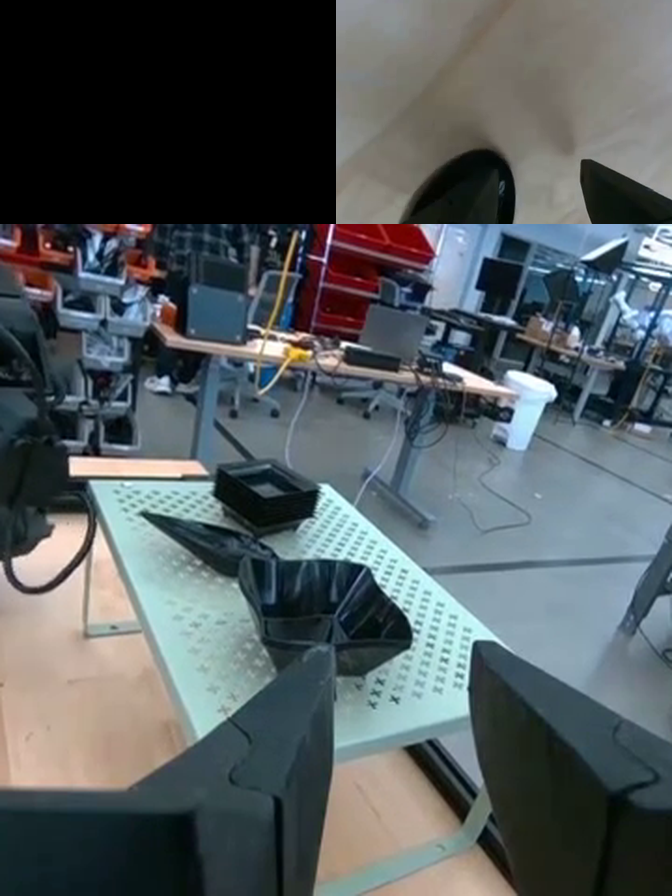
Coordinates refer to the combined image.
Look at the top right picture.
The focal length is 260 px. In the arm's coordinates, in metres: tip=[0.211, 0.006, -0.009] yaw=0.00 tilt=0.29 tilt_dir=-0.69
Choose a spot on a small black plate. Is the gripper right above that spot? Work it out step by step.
Small black plate: pixel (466, 163)
Spot straight below the gripper: (533, 161)
Error right in the image ≈ -0.029 m
Error up in the image ≈ 0.005 m
Image right, in the arm's axes = (cos(yaw), sin(yaw)) = (cos(0.00), sin(0.00)) = (1.000, 0.000)
Image up, in the arm's axes = (-sin(yaw), cos(yaw)) = (0.000, 1.000)
Move = error right × image right + error up × image up = -0.029 × (1.000, 0.000) + 0.005 × (0.000, 1.000) = (-0.029, 0.005) m
Goal = tip + move = (0.211, 0.006) + (-0.029, 0.005) = (0.182, 0.011) m
Length of the move = √((-0.029)² + 0.005²) = 0.029 m
Lined up (within 0.02 m)? 0.029 ≥ 0.02, so no
